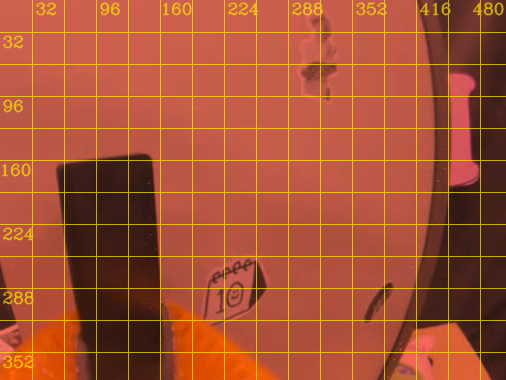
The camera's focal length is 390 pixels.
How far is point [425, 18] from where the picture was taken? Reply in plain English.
Estimated at 297 mm.
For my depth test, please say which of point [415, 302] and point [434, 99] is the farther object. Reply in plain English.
Looks like point [415, 302].
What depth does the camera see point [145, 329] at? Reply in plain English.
117 mm, roughly.
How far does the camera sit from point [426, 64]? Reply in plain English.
About 301 mm.
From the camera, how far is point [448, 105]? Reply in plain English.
318 mm, roughly.
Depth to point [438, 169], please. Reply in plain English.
It's roughly 334 mm from the lens.
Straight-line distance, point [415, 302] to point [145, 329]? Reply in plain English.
346 mm or so.
